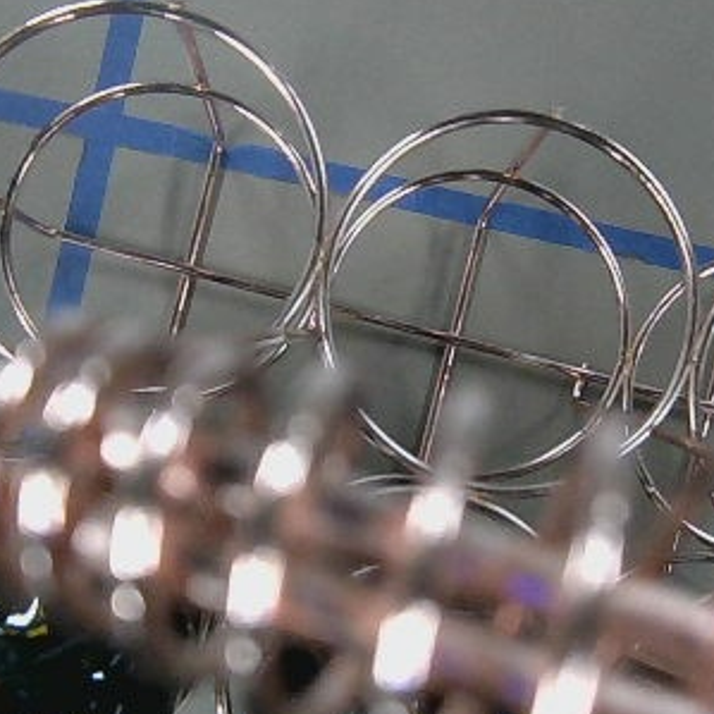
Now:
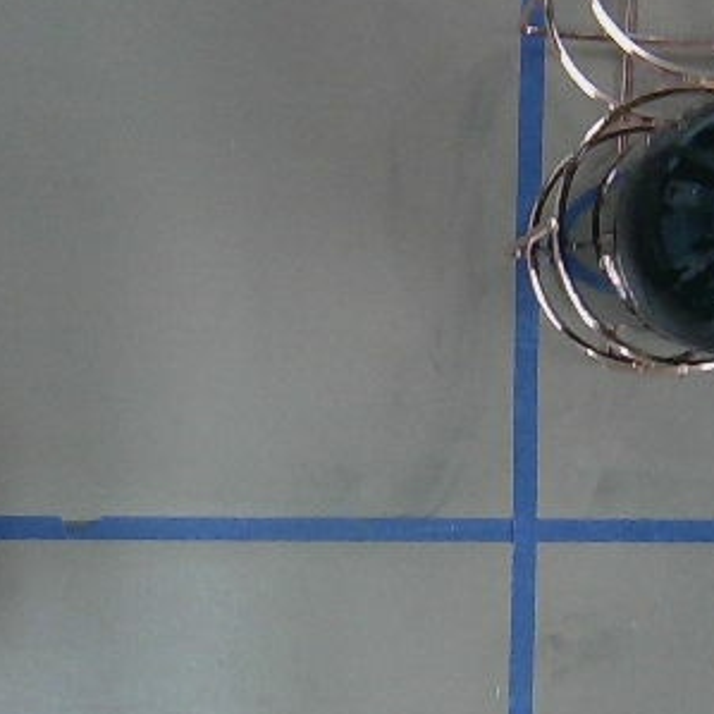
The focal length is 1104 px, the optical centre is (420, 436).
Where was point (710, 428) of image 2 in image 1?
out of view
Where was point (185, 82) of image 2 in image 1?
out of view
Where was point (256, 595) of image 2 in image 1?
out of view
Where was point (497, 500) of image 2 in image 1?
out of view
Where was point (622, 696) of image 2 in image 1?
out of view
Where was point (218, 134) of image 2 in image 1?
out of view
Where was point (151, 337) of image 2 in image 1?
out of view
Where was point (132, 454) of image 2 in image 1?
out of view
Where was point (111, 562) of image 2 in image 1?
out of view
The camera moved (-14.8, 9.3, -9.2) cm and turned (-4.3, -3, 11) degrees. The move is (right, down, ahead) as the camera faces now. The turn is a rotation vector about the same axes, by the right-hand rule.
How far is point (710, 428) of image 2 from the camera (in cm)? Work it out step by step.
Match in image 1: out of view, so can't triangulate
Depth by eye ≈ 45.6 cm
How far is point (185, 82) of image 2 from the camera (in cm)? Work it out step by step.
Match in image 1: out of view, so can't triangulate
Depth by eye ≈ 43.9 cm
